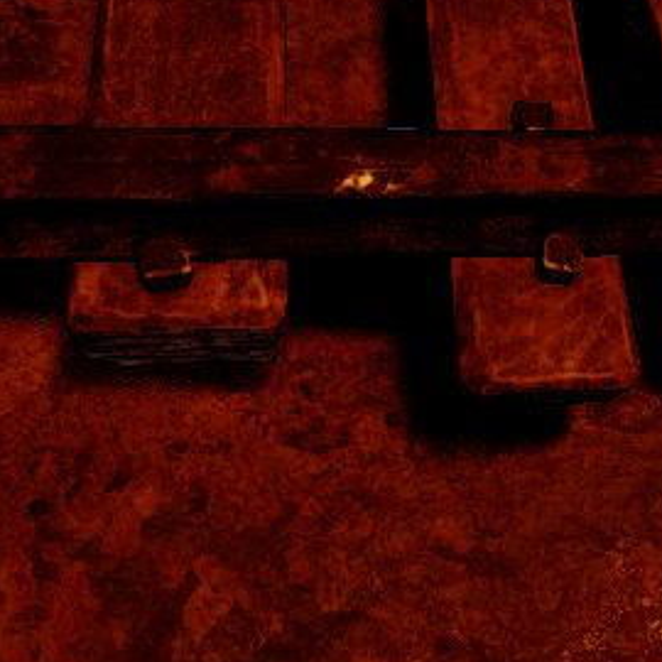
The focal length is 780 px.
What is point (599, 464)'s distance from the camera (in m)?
1.09

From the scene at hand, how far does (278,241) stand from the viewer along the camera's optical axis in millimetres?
898

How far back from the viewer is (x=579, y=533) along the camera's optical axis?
1.08 m

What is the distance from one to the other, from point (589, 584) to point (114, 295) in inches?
27.1

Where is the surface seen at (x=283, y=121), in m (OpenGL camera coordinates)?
(-0.06, 0.27, -0.97)

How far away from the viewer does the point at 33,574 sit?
0.97 m

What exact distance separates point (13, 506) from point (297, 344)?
39 centimetres

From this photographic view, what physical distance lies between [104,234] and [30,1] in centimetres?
48

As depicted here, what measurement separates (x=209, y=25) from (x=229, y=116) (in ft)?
0.46

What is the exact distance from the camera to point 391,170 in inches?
33.2

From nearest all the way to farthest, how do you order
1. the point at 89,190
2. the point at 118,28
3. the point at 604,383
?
the point at 89,190
the point at 604,383
the point at 118,28

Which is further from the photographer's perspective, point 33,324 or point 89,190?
point 33,324

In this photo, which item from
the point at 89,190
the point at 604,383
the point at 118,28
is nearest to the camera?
the point at 89,190

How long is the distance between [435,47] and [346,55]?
272 millimetres

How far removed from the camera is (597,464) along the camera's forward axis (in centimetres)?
109

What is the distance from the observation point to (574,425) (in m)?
1.12

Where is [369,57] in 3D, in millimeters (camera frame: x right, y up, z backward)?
(63, 451, -1232)

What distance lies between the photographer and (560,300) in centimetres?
91

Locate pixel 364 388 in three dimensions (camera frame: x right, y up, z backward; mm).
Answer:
(49, -72, -1102)

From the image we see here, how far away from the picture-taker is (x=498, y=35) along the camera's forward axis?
1008 millimetres

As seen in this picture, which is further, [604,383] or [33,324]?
[33,324]

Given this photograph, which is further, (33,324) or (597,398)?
(33,324)

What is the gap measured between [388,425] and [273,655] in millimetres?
307
